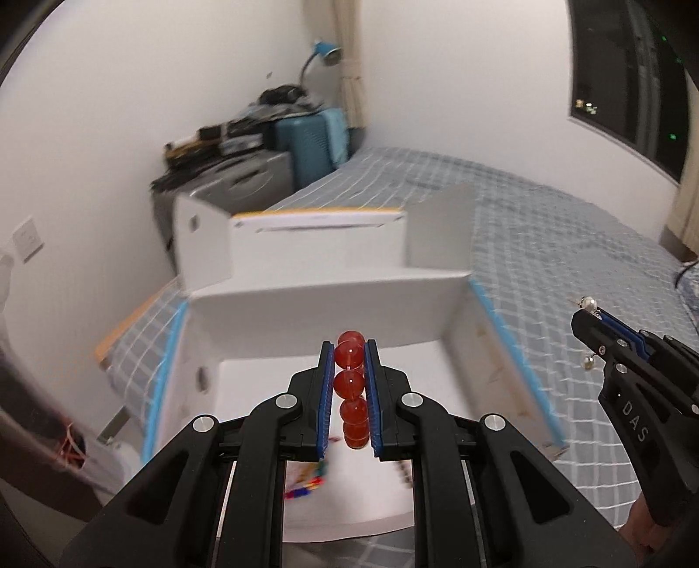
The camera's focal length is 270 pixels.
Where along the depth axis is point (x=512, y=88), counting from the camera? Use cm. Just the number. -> 73.9
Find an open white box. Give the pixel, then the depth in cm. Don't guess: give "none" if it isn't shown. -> (x=489, y=350), 26.0 cm
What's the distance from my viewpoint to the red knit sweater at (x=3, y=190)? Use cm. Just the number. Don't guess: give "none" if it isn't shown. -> none
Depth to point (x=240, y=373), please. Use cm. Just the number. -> 32.0
